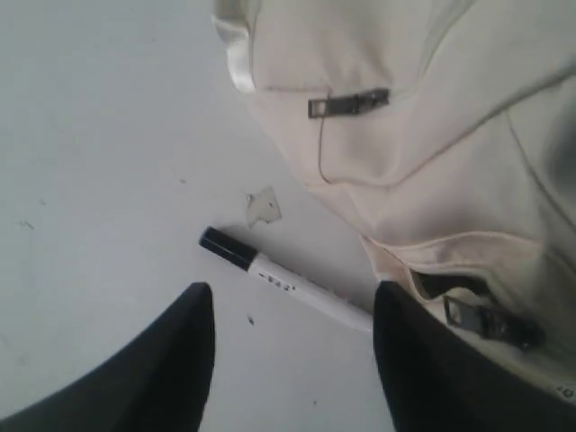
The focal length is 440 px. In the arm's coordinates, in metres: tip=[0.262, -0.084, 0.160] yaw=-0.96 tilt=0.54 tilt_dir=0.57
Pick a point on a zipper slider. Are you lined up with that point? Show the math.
Zipper slider: pixel (356, 103)
Going straight down, the gripper lands at: (283, 295)
Offset right in the image: about 0.033 m
Offset up in the image: about 0.092 m
Image right, in the arm's axes = (cos(yaw), sin(yaw)) = (cos(-0.96), sin(-0.96)) = (0.574, -0.819)
Image up, in the arm's axes = (-sin(yaw), cos(yaw)) = (0.819, 0.574)
Move = offset right * image right + offset up * image up = 0.033 * (0.574, -0.819) + 0.092 * (0.819, 0.574) = (0.094, 0.026) m
New position = tip + move = (0.262, -0.084) + (0.094, 0.026) = (0.356, -0.058) m
Distance to move = sqrt(0.094^2 + 0.026^2) = 0.098 m
Lined up (within 0.02 m)? 0.098 >= 0.02, so no
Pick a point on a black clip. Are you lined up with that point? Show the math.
Black clip: pixel (489, 323)
Going straight down, the gripper lands at: (283, 295)
Offset right in the image: about 0.061 m
Offset up in the image: about -0.004 m
Image right, in the arm's axes = (cos(yaw), sin(yaw)) = (cos(-0.96), sin(-0.96)) = (0.574, -0.819)
Image up, in the arm's axes = (-sin(yaw), cos(yaw)) = (0.819, 0.574)
Move = offset right * image right + offset up * image up = 0.061 * (0.574, -0.819) + (-0.004) * (0.819, 0.574) = (0.032, -0.052) m
New position = tip + move = (0.262, -0.084) + (0.032, -0.052) = (0.294, -0.136) m
Distance to move = sqrt(0.032^2 + (-0.052)^2) = 0.061 m
Lined up (within 0.02 m)? 0.061 >= 0.02, so no
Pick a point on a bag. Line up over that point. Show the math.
Bag: pixel (423, 114)
Going straight down, the gripper lands at: (283, 295)
Offset right in the image: about 0.045 m
Offset up in the image: about 0.065 m
Image right, in the arm's axes = (cos(yaw), sin(yaw)) = (cos(-0.96), sin(-0.96)) = (0.574, -0.819)
Image up, in the arm's axes = (-sin(yaw), cos(yaw)) = (0.819, 0.574)
Move = offset right * image right + offset up * image up = 0.045 * (0.574, -0.819) + 0.065 * (0.819, 0.574) = (0.079, 0.000) m
New position = tip + move = (0.262, -0.084) + (0.079, 0.000) = (0.341, -0.084) m
Distance to move = sqrt(0.079^2 + 0.000^2) = 0.079 m
Lined up to begin with (within 0.02 m)? 0.079 >= 0.02, so no
